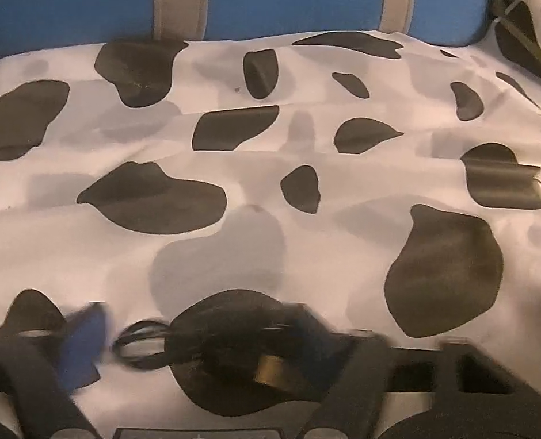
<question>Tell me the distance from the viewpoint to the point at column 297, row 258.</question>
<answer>18.5cm.</answer>
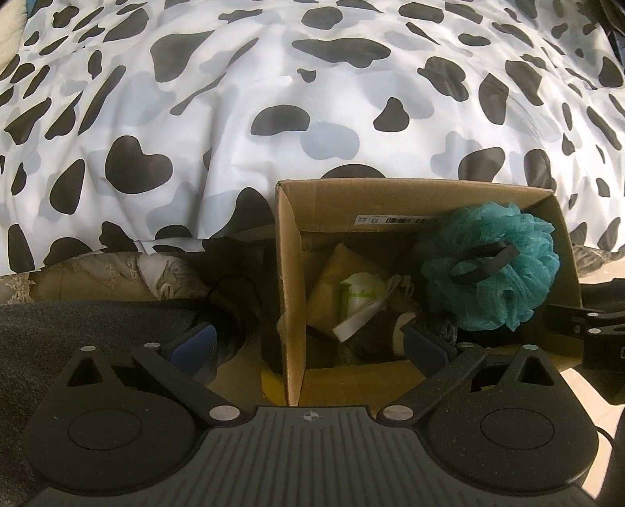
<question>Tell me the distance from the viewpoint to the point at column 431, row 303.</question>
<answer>23.6cm.</answer>
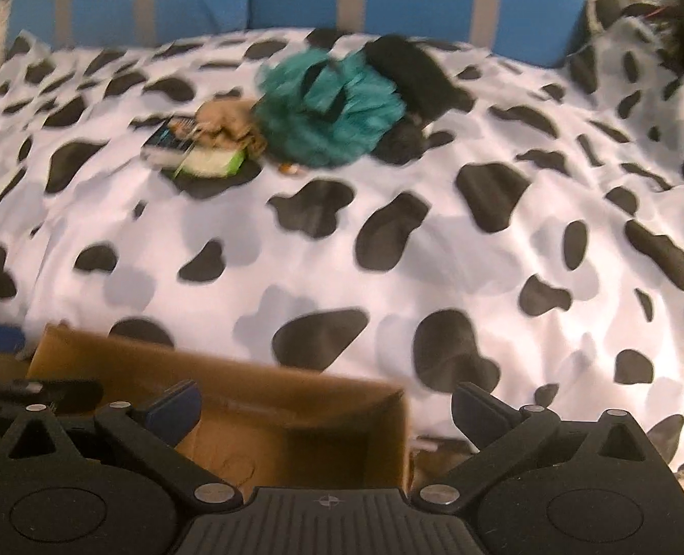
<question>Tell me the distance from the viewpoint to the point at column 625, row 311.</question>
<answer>25.7cm.</answer>
